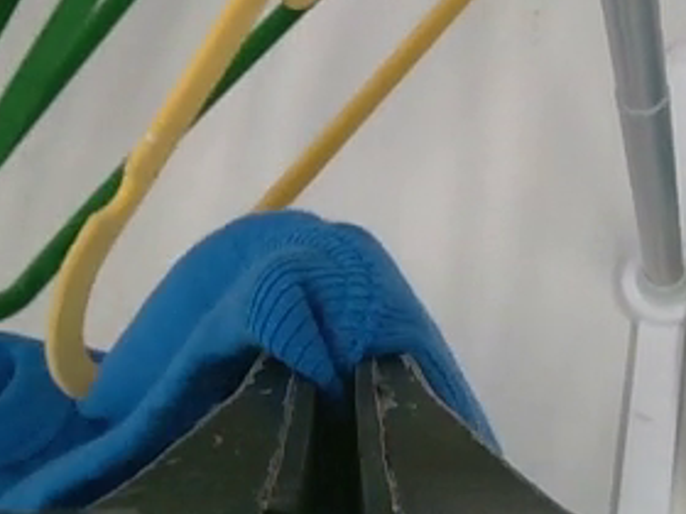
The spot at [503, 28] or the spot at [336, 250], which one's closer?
The spot at [336, 250]
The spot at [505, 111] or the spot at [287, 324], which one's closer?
The spot at [287, 324]
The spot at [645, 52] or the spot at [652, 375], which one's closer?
The spot at [645, 52]
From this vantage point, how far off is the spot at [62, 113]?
~835 millimetres
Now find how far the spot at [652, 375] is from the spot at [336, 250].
~511 millimetres
